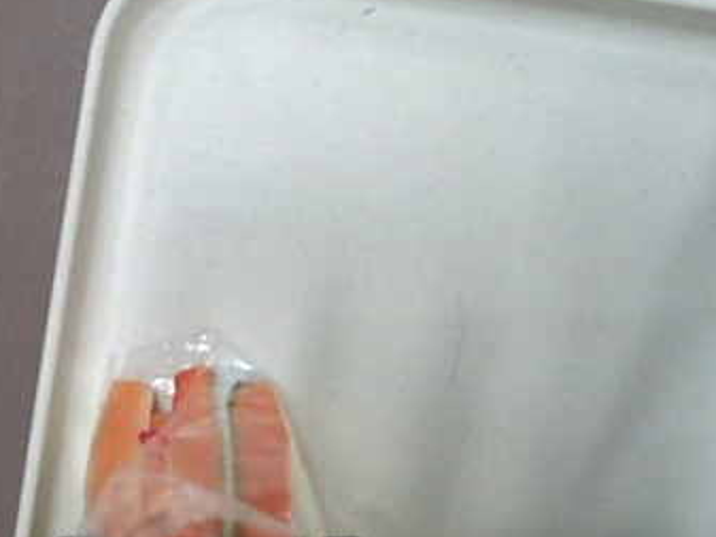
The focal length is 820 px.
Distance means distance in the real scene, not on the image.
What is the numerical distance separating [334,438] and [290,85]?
0.082m

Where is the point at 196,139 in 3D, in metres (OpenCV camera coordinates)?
(-0.037, -0.030, 0.187)

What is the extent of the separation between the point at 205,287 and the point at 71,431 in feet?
0.156

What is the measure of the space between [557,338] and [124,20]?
0.403 feet

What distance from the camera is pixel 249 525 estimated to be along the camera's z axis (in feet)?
0.459

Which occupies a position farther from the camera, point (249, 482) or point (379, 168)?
point (379, 168)

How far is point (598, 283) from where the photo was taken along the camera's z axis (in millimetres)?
193

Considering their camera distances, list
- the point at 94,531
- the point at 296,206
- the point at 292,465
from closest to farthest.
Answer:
the point at 94,531, the point at 292,465, the point at 296,206

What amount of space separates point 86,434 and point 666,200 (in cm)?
14.4

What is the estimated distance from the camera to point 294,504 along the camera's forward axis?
0.157 meters

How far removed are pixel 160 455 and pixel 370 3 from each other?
4.34 inches

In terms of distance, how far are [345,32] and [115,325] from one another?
0.086 metres

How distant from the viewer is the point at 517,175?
0.192 m

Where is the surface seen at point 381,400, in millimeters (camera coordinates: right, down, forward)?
(5, 31, 191)

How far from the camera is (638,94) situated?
19.3 centimetres

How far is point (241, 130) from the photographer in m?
0.188

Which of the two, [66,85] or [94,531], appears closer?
[94,531]

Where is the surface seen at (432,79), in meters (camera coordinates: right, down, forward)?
(0.016, -0.043, 0.190)

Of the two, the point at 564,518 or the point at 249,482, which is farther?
the point at 564,518

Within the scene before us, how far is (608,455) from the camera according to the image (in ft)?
0.639

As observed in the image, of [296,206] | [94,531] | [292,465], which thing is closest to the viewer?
[94,531]

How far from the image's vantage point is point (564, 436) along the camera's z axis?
0.194m

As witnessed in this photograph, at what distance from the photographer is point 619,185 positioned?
193mm
